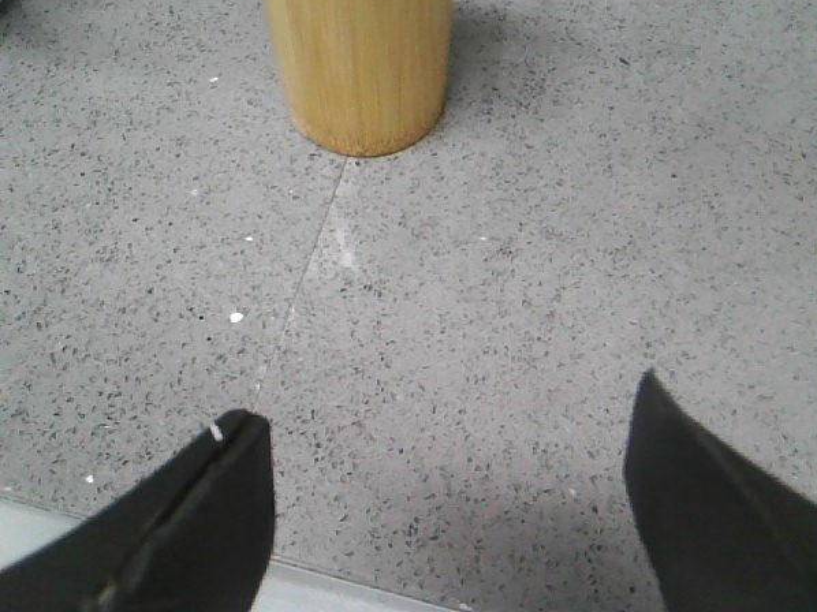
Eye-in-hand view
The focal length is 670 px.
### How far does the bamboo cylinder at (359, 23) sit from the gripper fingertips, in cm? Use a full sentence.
The distance separating the bamboo cylinder at (359, 23) from the fingertips is 18.7 cm.

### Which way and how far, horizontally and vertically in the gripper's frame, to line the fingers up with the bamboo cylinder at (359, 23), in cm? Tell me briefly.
Go 3.2 cm left and 6.8 cm up.

